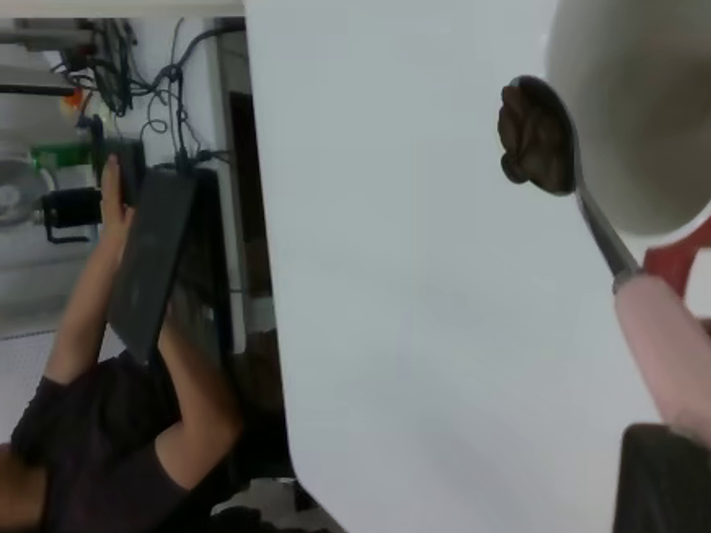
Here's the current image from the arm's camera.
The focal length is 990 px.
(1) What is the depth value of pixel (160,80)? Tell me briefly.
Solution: Maybe 55.5 inches.
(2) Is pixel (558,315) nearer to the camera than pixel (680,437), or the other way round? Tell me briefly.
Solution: Pretty sure it's pixel (680,437).
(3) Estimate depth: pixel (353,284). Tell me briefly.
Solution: Roughly 25.9 inches from the viewpoint.
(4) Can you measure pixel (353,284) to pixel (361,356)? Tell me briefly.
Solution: Straight line: 1.9 inches.
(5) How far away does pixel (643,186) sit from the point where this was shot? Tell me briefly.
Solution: That's 10.1 inches.
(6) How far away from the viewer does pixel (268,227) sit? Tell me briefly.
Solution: 32.0 inches, roughly.
